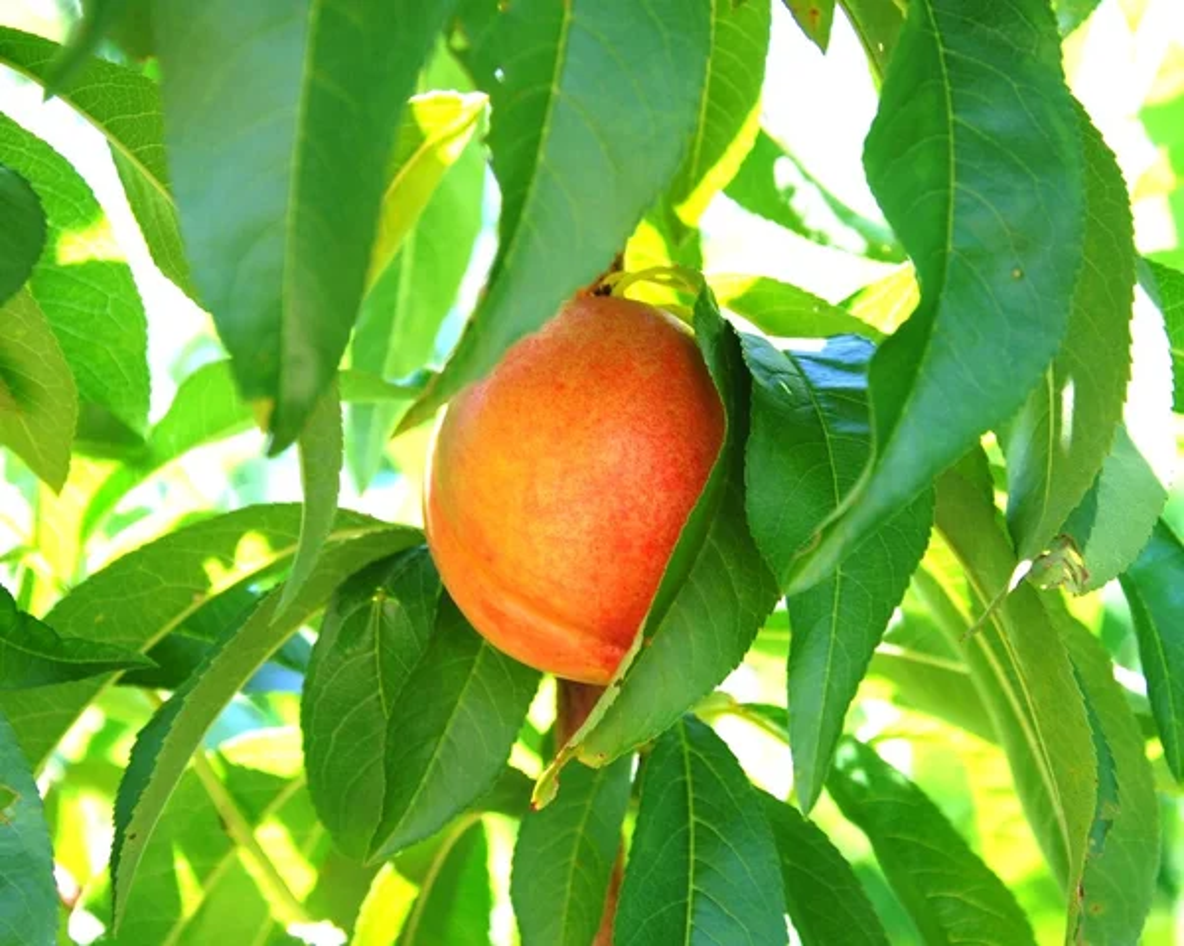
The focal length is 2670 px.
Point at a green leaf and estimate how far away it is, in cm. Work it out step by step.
Location: (691, 587)
Edges: (632, 749), (731, 326)
Span in pixels = √((731 - 632)² + (749 - 326)²) = 434 px
Physical span ≈ 7.5 cm
Distance from the camera = focal length · physical span / span in pixels = 2670 · 7.5 / 434 = 46.1 cm
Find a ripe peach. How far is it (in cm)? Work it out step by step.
Location: (571, 484)
Edges: (512, 654), (638, 303)
Span in pixels = √((638 - 512)² + (654 - 303)²) = 373 px
Physical span ≈ 6.8 cm
Distance from the camera = focal length · physical span / span in pixels = 2670 · 6.8 / 373 = 48.7 cm
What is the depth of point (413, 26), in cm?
37.4
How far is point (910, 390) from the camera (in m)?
0.391
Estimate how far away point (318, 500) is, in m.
0.440
